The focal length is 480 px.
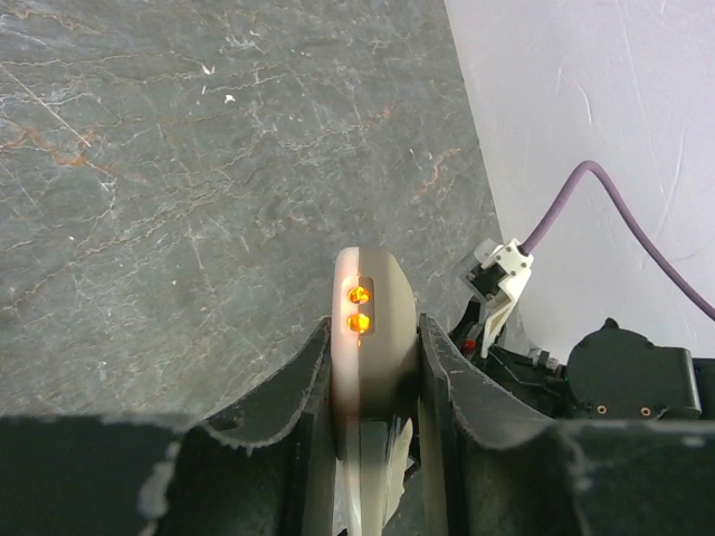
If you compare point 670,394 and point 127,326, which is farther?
point 127,326

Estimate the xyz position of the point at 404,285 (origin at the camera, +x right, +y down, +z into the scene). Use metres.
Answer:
(0.012, 0.004, 0.124)

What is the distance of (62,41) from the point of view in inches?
11.32

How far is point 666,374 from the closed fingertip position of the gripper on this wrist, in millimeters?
197

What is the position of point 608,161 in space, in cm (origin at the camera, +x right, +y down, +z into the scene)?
(37.9, -16.1, 70.1)

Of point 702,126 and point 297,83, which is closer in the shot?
point 297,83

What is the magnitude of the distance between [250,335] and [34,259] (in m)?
0.14

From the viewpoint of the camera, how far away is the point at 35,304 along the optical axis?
0.25m

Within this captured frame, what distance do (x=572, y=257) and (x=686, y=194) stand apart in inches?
7.09

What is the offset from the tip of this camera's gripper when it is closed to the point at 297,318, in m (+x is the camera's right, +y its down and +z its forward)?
(-0.054, 0.021, 0.240)

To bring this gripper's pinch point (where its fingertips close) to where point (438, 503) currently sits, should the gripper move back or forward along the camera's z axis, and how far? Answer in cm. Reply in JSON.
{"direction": "back", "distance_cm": 6.0}

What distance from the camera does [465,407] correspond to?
0.268 feet

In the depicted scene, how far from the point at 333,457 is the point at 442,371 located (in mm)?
33

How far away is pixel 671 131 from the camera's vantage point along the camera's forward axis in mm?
650

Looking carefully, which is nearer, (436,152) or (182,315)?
(182,315)

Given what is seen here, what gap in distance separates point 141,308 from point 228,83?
19.1 cm

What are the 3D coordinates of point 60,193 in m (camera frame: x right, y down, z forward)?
(-0.161, -0.041, 0.271)

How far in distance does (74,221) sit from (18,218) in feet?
0.09

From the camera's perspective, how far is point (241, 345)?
34.2cm

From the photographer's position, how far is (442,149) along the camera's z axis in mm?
663

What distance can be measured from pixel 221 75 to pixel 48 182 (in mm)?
161

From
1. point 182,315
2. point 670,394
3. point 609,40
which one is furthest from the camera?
point 609,40

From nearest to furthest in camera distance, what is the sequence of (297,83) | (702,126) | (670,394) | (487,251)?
(670,394)
(487,251)
(297,83)
(702,126)

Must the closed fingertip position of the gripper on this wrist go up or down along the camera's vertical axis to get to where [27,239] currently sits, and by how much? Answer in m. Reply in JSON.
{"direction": "up", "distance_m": 0.034}

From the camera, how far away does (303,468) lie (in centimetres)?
7.2

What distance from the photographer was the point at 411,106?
61.5cm

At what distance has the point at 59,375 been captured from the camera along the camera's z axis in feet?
0.83
